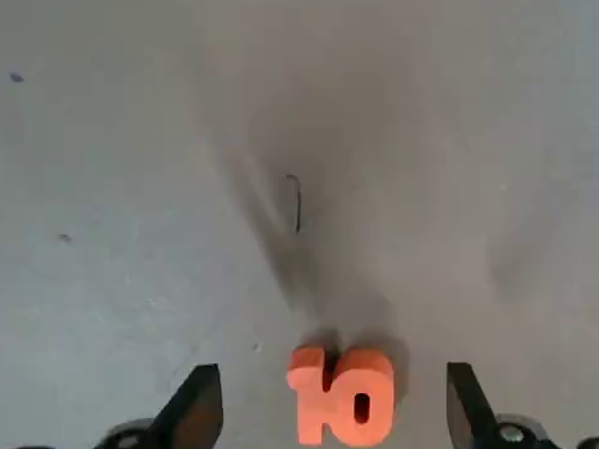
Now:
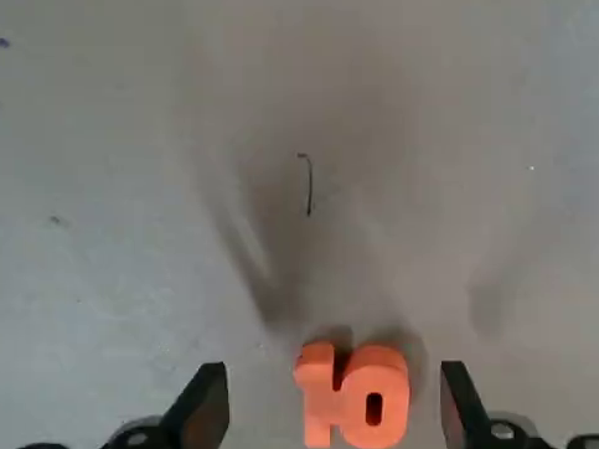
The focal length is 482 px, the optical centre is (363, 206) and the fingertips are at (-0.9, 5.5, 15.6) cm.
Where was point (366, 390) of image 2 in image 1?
[354, 391]
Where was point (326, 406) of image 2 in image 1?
[318, 406]
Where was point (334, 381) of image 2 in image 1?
[324, 382]
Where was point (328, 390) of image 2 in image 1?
[318, 391]
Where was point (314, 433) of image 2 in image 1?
[307, 432]
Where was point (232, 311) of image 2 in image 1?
[230, 318]
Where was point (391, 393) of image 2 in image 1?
[377, 394]
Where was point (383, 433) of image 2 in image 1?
[371, 431]
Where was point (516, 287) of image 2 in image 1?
[496, 291]
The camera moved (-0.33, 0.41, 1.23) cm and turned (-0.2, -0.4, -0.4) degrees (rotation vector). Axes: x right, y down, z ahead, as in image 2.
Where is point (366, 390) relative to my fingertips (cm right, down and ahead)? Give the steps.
In image 1: (354, 391)
Lens distortion: small, but the shift is too small to rely on once the turn is undone
Estimated depth ≈ 16.3 cm
Right of the camera = (x − centre x) × depth / focal length = (366 − 363) × 16.3 / 482 = 0.1 cm
Down from the camera = (y − centre y) × depth / focal length = (390 − 206) × 16.3 / 482 = 6.2 cm
From the fingertips = (right, down, depth) − fingertips = (0.1, 6.2, 16.3) − (-0.9, 5.5, 15.6) = (1.0, 0.7, 0.7) cm
Is that point where the fingertips would close? maybe
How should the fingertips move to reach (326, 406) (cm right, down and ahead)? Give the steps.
In image 1: (318, 406)
Lens distortion: small
With the camera's turn undone = (318, 406) rotated by (0.2, 0.4, 0.4) degrees = (320, 404)
Disparity in x = 320 − 326 = -6 px, too small to triangulate
Estimated depth ≈ 16.6 cm
Right of the camera = (x − centre x) × depth / focal length = (326 − 363) × 16.6 / 482 = -1.3 cm
Down from the camera = (y − centre y) × depth / focal length = (406 − 206) × 16.6 / 482 = 6.9 cm
From the fingertips = (right, down, depth) − fingertips = (-1.3, 6.9, 16.6) − (-0.9, 5.5, 15.6) = (-0.4, 1.4, 1.0) cm
Is that point where the fingertips would close? maybe
